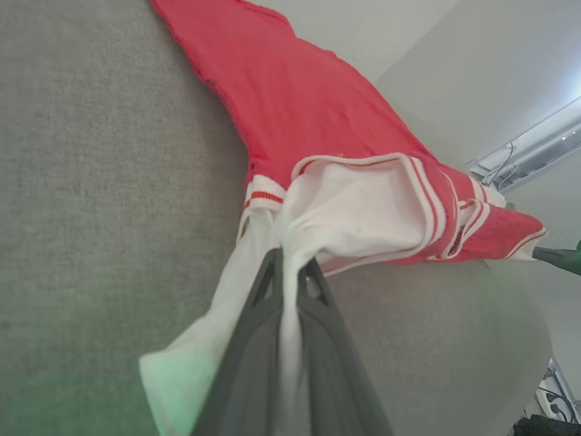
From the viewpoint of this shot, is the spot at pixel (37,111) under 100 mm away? no
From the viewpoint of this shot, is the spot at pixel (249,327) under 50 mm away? no
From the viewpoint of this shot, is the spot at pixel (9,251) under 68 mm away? no
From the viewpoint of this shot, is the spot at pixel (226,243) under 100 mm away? no
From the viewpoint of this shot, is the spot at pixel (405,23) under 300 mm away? no
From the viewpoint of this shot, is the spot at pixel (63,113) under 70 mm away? no
